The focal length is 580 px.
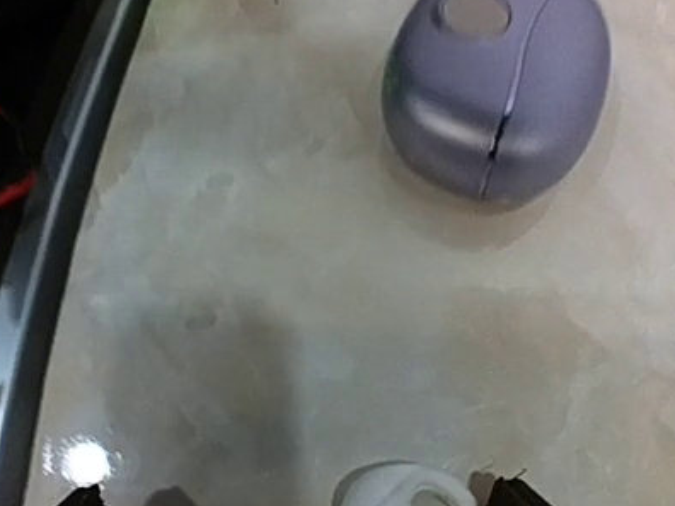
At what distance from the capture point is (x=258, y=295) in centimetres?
12.0

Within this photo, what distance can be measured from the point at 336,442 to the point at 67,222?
8.0 cm

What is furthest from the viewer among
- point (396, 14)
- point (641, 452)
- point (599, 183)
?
point (396, 14)

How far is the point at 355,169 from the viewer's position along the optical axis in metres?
0.13

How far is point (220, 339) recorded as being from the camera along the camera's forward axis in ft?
0.38

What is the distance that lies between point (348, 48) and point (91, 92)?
0.227 feet

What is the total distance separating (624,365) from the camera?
0.365ft

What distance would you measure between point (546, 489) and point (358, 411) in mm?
41

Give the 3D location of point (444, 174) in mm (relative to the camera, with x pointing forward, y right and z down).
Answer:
(116, 22, -16)

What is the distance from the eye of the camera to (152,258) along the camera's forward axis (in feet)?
0.41

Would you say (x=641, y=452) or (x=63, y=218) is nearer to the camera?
(x=641, y=452)

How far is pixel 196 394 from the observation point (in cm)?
11.3

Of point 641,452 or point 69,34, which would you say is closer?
point 641,452

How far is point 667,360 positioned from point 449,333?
0.163 feet

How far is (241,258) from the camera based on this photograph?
123 mm

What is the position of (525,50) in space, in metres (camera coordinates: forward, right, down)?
(0.109, 0.039, -0.040)

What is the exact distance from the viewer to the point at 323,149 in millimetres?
132

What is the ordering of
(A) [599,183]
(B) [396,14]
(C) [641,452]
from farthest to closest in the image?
(B) [396,14] > (A) [599,183] > (C) [641,452]

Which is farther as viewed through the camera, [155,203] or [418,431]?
[155,203]

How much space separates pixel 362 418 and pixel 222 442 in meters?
0.03

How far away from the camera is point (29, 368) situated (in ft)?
0.38

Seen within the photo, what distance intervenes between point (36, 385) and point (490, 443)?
9.6cm

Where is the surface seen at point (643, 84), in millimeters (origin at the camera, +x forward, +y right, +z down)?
(137, 83, -44)
